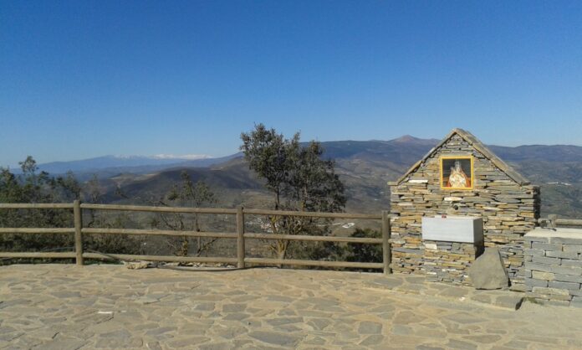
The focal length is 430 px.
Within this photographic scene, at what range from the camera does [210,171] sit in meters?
55.5

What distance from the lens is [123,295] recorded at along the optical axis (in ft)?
21.9

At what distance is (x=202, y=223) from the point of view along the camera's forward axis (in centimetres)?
1888

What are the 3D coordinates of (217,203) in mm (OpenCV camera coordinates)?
(-3308, 1304, 19500)

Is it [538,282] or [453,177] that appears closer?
[538,282]

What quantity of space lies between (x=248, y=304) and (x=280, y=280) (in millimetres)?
1403

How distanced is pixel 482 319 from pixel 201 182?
15.1m

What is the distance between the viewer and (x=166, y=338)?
493 centimetres

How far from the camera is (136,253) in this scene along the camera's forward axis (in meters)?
14.9

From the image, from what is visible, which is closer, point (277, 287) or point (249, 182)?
point (277, 287)

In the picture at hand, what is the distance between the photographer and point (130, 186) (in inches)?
1622

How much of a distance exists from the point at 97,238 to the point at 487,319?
13.4 meters

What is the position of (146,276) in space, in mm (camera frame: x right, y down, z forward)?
(-2625, 1849, 7848)

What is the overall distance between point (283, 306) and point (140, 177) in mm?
48061

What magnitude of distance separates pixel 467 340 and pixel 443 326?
0.49 metres

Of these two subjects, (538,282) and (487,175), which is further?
(487,175)

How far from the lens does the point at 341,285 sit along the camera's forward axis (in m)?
7.23

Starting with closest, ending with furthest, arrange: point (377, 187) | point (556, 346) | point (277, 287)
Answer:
point (556, 346) < point (277, 287) < point (377, 187)

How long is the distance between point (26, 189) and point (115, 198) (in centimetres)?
541

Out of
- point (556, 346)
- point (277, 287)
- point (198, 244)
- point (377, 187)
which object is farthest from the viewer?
point (377, 187)

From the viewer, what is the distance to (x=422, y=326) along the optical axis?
528 cm

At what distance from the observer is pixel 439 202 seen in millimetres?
7609

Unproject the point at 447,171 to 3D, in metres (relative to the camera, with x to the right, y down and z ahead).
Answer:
(2.74, -0.07, 7.53)
